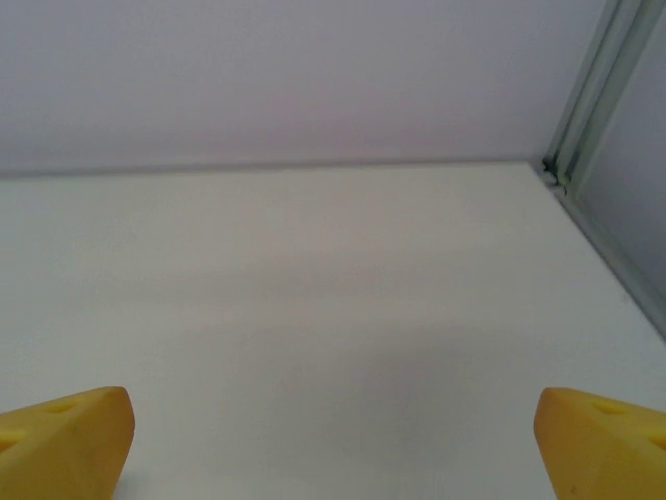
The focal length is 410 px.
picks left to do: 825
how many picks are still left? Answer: there are 825 picks left.
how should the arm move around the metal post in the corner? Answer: go slowly and avoid bumping it
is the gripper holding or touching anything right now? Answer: no, it doesn't look like it's holding anything.
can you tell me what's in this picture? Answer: a bare white surface with pale walls behind it and to the right, a grey metal post in the corner, and two yellow gripper fingers at the bottom edges.
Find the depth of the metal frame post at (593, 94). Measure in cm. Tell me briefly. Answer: About 42.1 centimetres from the camera.
